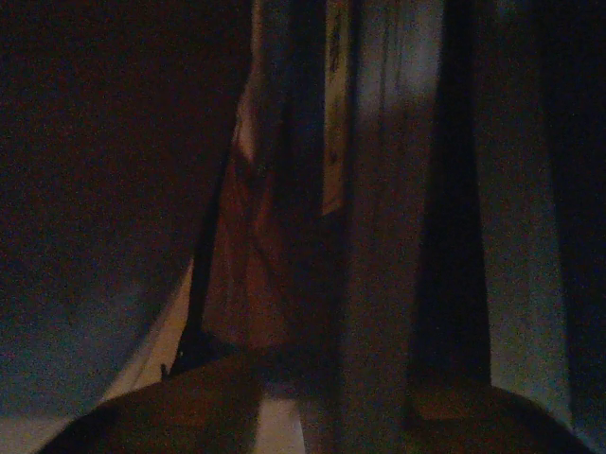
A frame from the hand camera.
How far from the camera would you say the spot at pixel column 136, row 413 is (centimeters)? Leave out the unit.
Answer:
6.3
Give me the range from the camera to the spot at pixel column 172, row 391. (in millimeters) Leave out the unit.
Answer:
71
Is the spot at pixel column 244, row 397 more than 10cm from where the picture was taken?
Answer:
No.
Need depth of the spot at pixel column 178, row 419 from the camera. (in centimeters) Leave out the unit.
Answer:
6.2
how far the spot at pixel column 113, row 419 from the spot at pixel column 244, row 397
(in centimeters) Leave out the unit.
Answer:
2.2
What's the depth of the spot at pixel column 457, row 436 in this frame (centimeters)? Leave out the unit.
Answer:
5.8
